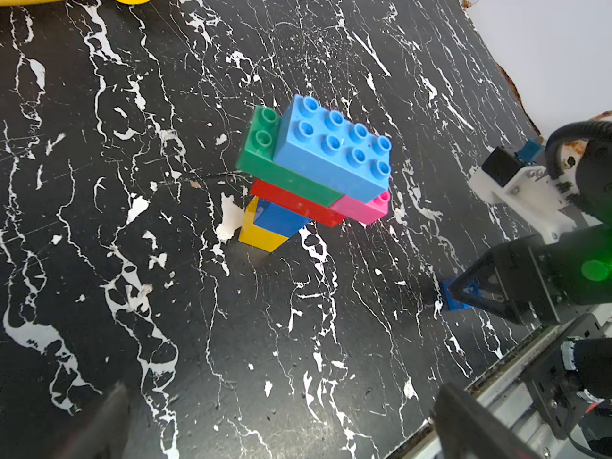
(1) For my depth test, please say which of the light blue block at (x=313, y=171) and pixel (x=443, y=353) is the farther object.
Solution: pixel (x=443, y=353)
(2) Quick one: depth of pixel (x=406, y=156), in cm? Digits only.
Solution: 42
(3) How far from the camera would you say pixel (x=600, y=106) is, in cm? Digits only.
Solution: 60
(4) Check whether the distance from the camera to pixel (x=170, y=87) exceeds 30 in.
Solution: No
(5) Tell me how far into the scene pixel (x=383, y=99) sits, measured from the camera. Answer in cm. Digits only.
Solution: 43
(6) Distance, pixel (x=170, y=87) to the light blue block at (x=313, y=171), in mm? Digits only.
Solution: 197
